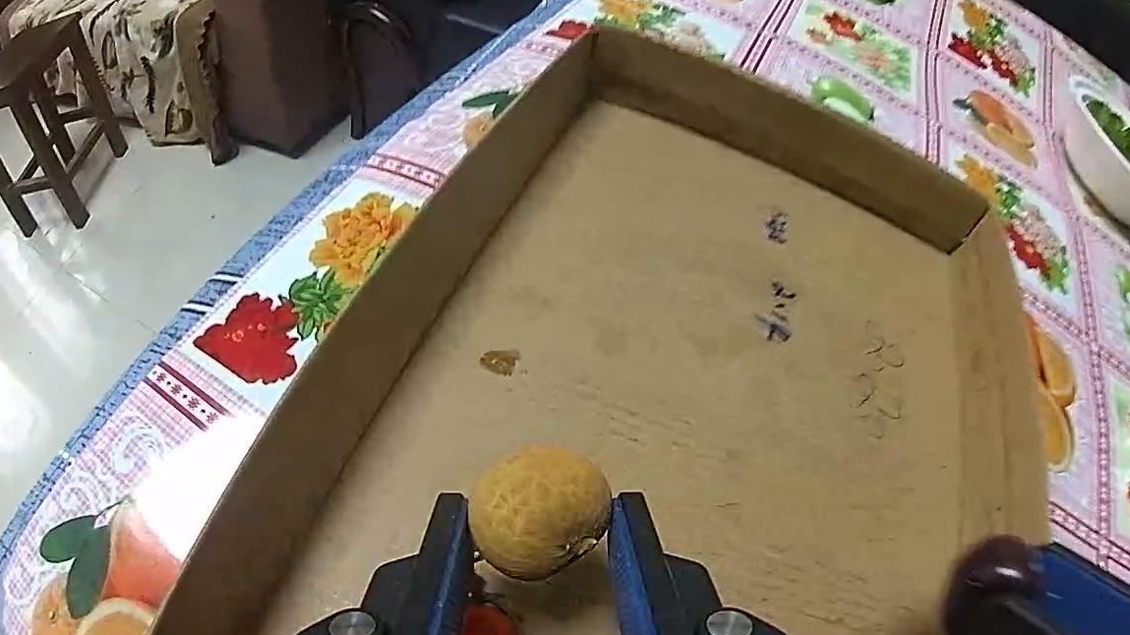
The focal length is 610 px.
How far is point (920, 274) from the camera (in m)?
0.23
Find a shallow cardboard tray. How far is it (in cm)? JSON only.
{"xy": [658, 208], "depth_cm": 22.7}
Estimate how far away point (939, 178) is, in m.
0.22
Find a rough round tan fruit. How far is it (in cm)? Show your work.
Position in the image: (544, 506)
Endpoints: (478, 549), (599, 469)
Size in the image = sqrt((599 - 478)^2 + (549 - 469)^2) = 145 px
True size: about 2.8 cm
Distance = focal length * true size / size in the image = 610 * 2.8 / 145 = 11.8 cm
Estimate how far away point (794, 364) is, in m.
0.19
